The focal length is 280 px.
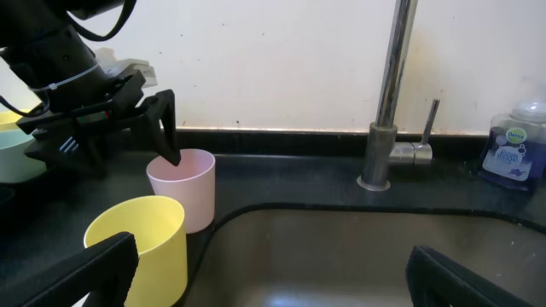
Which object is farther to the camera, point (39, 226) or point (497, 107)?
point (497, 107)

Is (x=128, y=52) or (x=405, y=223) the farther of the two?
(x=128, y=52)

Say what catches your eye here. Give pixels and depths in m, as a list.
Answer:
- steel sink (358,247): 0.388 m

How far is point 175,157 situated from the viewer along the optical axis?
1.008 feet

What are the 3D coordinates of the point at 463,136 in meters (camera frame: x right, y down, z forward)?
(0.356, -0.036, 0.514)

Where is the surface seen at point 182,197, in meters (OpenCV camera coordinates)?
(-0.100, 0.046, 0.315)

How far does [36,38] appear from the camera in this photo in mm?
204

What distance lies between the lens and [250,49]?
48.1 centimetres

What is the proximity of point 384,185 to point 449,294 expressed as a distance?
15.51 inches

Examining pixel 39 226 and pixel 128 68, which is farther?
pixel 39 226

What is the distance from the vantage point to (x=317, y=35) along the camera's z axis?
46.5cm

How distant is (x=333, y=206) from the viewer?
0.401m

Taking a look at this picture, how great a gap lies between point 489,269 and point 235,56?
493 millimetres

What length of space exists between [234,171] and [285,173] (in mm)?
90

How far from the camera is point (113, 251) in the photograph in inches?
3.26

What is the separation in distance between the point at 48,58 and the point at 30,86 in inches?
1.11

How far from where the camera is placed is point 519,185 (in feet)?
1.486

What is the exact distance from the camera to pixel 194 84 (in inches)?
20.17
